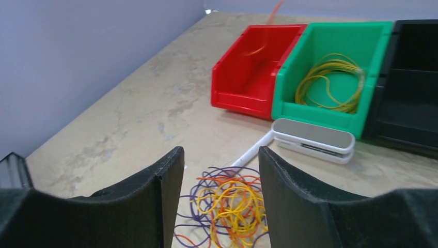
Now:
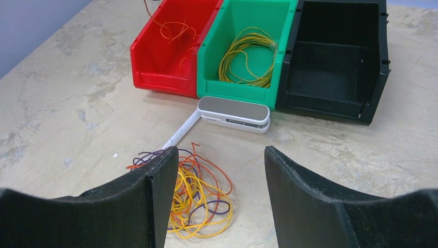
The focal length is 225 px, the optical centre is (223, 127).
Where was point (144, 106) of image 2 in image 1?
[217, 124]
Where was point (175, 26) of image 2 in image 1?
[255, 51]
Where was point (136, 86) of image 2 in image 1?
[212, 104]
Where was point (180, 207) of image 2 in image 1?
[244, 230]
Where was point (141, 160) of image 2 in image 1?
[209, 174]
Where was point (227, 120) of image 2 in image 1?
[302, 144]
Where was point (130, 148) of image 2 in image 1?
[200, 162]
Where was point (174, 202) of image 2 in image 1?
[237, 224]
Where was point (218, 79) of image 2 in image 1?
[295, 102]
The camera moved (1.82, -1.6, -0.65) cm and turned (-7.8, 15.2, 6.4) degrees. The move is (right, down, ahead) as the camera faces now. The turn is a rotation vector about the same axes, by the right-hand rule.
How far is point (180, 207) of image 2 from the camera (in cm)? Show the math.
Same point in image 1: (244, 230)
Lens distortion: small
With the camera's turn undone = (244, 230) rotated by (7.8, -15.2, -6.4) degrees = (194, 196)
Parallax in x = 194 - 180 = 14 px
Pixels from centre = 194 - 223 = -29 px
Depth = (focal length * move right - pixels from centre * move ahead) / parallax = (225 * 1.82 - (-29) * (-0.65)) / 14 = (409.5 - 18.85) / 14 = 390.65 / 14 = 27.9 cm
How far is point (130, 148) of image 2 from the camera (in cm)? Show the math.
Same point in image 1: (200, 162)
Lens distortion: small
With the camera's turn undone = (200, 162) rotated by (7.8, -15.2, -6.4) degrees = (140, 138)
Parallax in x = 140 - 130 = 10 px
Pixels from centre = 140 - 223 = -83 px
Depth = (focal length * move right - pixels from centre * move ahead) / parallax = (225 * 1.82 - (-83) * (-0.65)) / 10 = (409.5 - 53.95) / 10 = 355.55 / 10 = 35.6 cm
